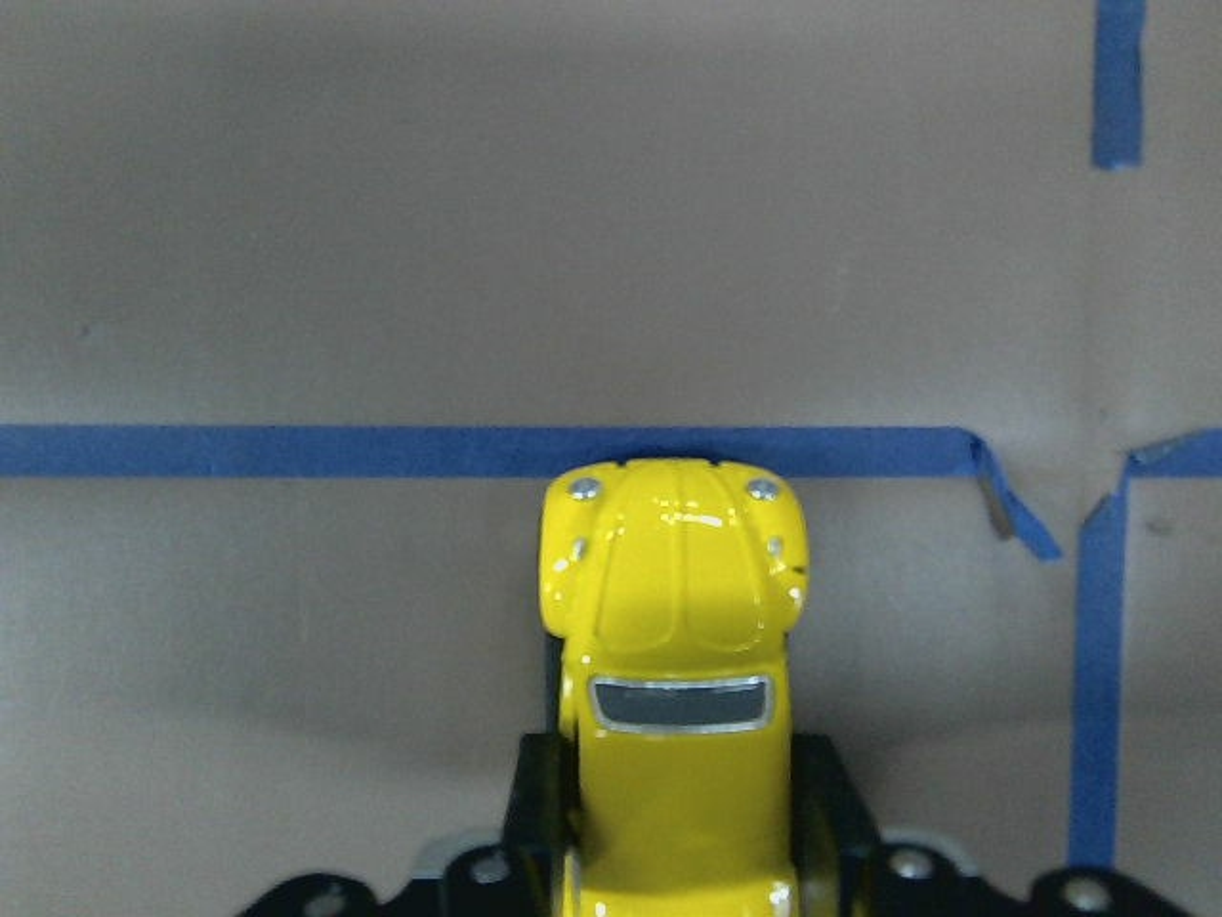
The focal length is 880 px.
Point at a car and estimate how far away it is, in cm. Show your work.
Position in the image: (669, 633)
Opposite edges: (558, 687), (789, 687)
Apparent span = 789 - 558 = 231 px
Physical span ≈ 3.8 cm
Distance = focal length · physical span / apparent span = 880 · 3.8 / 231 = 14.5 cm
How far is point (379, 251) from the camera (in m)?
0.172
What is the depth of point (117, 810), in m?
0.177
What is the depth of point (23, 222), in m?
0.169
